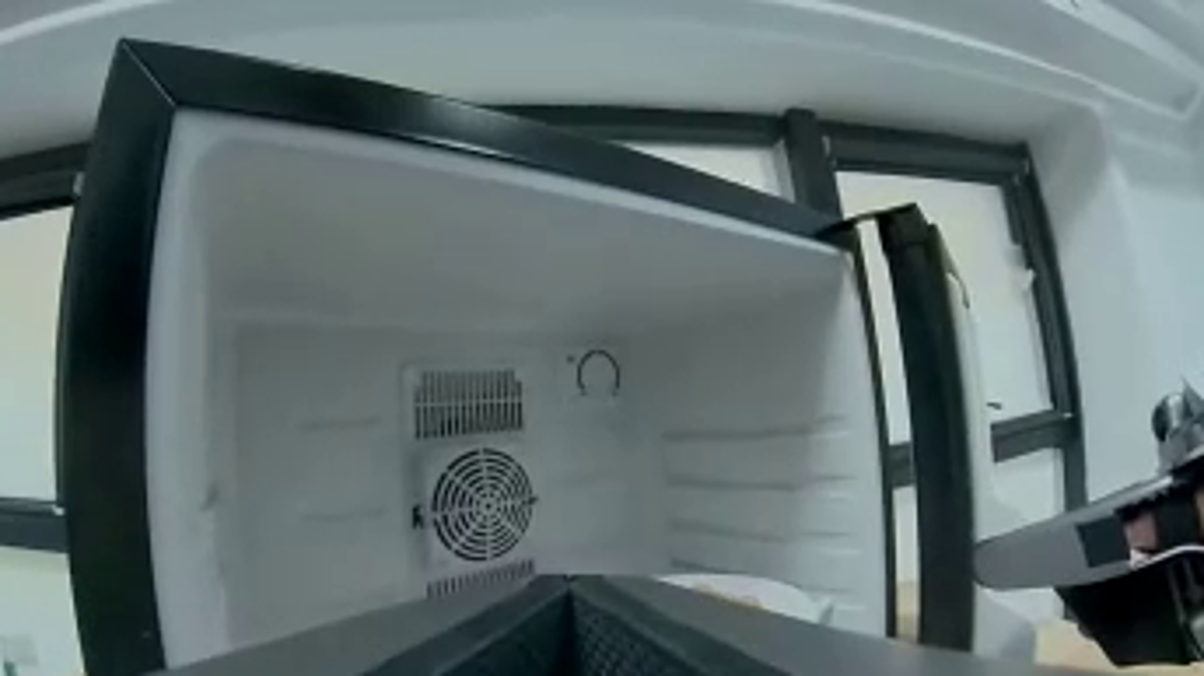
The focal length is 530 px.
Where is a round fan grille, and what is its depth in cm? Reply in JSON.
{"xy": [477, 506], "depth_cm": 36.3}
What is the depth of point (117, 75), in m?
0.115
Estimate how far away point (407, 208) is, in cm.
19.0
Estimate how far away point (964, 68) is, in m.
1.015
